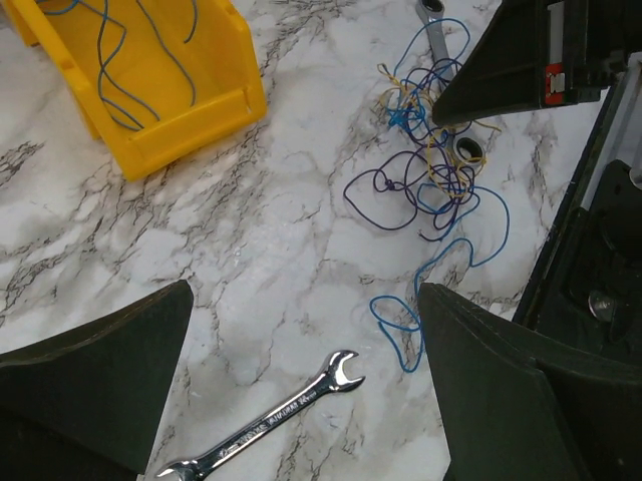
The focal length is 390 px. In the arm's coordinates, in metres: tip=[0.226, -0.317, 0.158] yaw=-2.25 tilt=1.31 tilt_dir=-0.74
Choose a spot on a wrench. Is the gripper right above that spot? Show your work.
Wrench: at (331, 380)
Where the gripper would land: (265, 353)
Error right in the picture ≈ 0.047 m
Error up in the picture ≈ -0.017 m
Picture right, in the arm's axes = (cos(yaw), sin(yaw)) = (cos(-2.25), sin(-2.25)) = (-0.628, -0.778)
Picture up, in the arm's axes = (-sin(yaw), cos(yaw)) = (0.778, -0.628)
Move = error right × picture right + error up × picture up = 0.047 × (-0.628, -0.778) + (-0.017) × (0.778, -0.628) = (-0.043, -0.026) m
Goal = tip + move = (0.226, -0.317) + (-0.043, -0.026) = (0.183, -0.343) m
Length of the move = √((-0.043)² + (-0.026)²) = 0.050 m
Lined up (within 0.02 m)? 0.050 ≥ 0.02, so no
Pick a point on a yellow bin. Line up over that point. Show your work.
Yellow bin: at (186, 87)
Where the gripper would land: (265, 353)
Error right in the picture ≈ -0.081 m
Error up in the picture ≈ 0.211 m
Picture right, in the arm's axes = (cos(yaw), sin(yaw)) = (cos(-2.25), sin(-2.25)) = (-0.628, -0.778)
Picture up, in the arm's axes = (-sin(yaw), cos(yaw)) = (0.778, -0.628)
Move = error right × picture right + error up × picture up = -0.081 × (-0.628, -0.778) + 0.211 × (0.778, -0.628) = (0.215, -0.069) m
Goal = tip + move = (0.226, -0.317) + (0.215, -0.069) = (0.441, -0.386) m
Length of the move = √(0.215² + (-0.069)²) = 0.226 m
Lined up already (within 0.02 m)? 0.226 ≥ 0.02, so no
